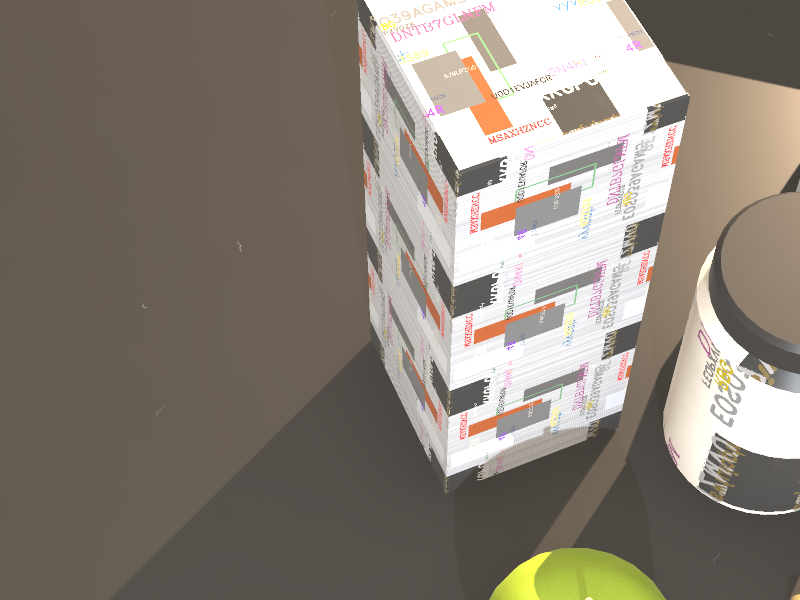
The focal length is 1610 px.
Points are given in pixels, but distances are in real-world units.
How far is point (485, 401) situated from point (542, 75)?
0.450 ft

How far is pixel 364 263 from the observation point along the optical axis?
657 millimetres

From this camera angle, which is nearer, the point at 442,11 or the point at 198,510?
the point at 442,11

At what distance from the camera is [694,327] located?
540 mm

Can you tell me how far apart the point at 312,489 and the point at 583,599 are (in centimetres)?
13.1

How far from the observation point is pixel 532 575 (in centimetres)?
52.1

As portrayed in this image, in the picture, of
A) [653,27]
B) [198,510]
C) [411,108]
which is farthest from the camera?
[653,27]

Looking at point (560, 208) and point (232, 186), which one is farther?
point (232, 186)

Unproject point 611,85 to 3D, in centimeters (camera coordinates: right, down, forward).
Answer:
(6.0, -6.1, 45.4)

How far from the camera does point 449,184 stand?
44.9 cm

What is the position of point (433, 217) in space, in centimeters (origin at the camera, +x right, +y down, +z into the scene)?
(1.0, -2.4, 47.8)

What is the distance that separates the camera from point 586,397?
1.905 feet

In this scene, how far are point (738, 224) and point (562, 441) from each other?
0.119 m

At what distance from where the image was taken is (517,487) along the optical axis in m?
0.600

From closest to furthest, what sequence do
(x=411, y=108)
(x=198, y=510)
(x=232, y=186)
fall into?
(x=411, y=108) < (x=198, y=510) < (x=232, y=186)

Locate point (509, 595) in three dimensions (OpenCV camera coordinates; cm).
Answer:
(3.5, 9.6, 52.1)

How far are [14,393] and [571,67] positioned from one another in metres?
0.278

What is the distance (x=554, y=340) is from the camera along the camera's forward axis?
1.759 ft

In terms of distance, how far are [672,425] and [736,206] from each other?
125mm

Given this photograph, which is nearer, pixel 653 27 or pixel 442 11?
pixel 442 11

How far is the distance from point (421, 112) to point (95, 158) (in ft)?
0.895

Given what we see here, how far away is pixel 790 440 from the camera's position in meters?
0.540

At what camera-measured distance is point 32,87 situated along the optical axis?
0.710 metres
